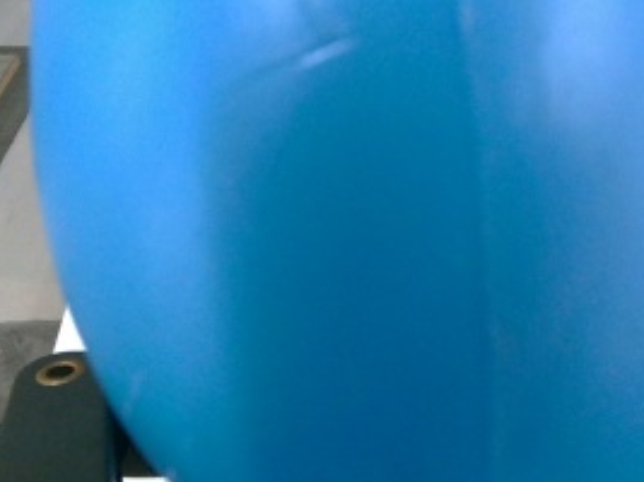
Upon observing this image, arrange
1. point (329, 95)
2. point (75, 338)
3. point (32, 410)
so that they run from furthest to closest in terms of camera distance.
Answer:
point (75, 338) > point (32, 410) > point (329, 95)

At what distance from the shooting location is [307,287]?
0.052 metres

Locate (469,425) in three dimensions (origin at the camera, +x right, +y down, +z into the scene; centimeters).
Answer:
(1.5, 1.9, 5.6)

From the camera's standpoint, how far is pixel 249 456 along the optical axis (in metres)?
0.058

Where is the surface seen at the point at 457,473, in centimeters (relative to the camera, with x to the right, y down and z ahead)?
(1.5, 2.5, 5.7)

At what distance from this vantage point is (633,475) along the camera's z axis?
0.062m

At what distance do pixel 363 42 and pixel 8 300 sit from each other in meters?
1.179

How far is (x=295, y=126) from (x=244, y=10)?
0.011 metres

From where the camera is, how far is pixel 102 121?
0.178 ft

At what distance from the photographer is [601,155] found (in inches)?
2.06

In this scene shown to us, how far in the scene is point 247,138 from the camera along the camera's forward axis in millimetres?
49

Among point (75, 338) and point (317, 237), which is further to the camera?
point (75, 338)

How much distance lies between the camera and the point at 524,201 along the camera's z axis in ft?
0.168

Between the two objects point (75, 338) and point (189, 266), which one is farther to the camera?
point (75, 338)

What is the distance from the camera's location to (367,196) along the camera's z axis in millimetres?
50

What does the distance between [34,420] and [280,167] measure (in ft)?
0.189

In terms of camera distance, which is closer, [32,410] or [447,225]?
[447,225]

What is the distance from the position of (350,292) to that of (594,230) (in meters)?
0.025

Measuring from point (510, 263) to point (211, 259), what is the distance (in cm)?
2.9

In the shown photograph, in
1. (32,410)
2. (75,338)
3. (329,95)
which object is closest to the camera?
(329,95)

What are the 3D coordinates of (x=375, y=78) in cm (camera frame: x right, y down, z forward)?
(0.5, -1.5, 4.8)

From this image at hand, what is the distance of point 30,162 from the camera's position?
1259 millimetres
